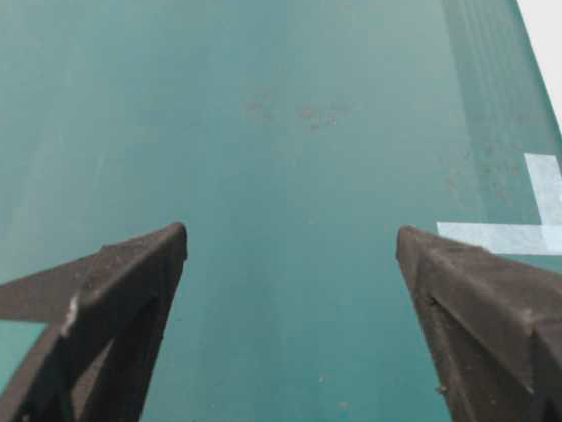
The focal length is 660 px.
Which object lies further away from the lens, pixel [108, 88] or pixel [252, 267]?
pixel [108, 88]
Pixel [464, 58] — depth? [inches] A rough figure will do.
16 in
Now determine: pixel [241, 318] or pixel [347, 53], which is farther from the camera?
pixel [347, 53]
